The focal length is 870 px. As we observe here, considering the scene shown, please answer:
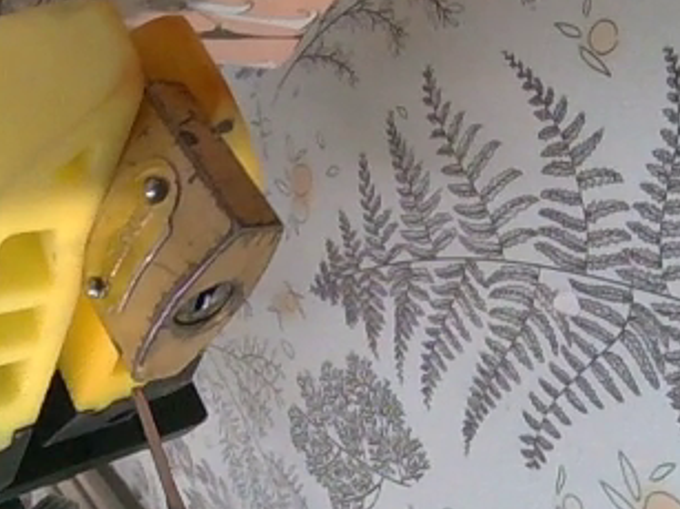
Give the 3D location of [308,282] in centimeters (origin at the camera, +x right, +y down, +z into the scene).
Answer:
(-1.1, 0.9, 29.6)

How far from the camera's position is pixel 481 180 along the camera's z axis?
0.224 meters

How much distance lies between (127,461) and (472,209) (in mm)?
313

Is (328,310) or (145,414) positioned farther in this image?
(328,310)

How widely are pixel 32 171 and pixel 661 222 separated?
0.131 m

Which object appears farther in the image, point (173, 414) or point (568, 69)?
point (568, 69)

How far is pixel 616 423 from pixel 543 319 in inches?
1.11

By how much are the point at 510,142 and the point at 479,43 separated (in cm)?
2.7

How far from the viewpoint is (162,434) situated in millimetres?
168

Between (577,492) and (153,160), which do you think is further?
(577,492)

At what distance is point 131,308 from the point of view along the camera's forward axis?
4.13 inches

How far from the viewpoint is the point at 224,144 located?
0.341 ft

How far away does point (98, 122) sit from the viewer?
9.9cm

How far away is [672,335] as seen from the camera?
0.183 metres

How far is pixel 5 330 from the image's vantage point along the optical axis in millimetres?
112

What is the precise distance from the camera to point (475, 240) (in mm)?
227

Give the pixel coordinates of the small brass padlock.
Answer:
(196,246)

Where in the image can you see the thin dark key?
(167,474)

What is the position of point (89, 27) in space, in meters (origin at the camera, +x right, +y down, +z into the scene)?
(-0.030, -0.027, 0.101)
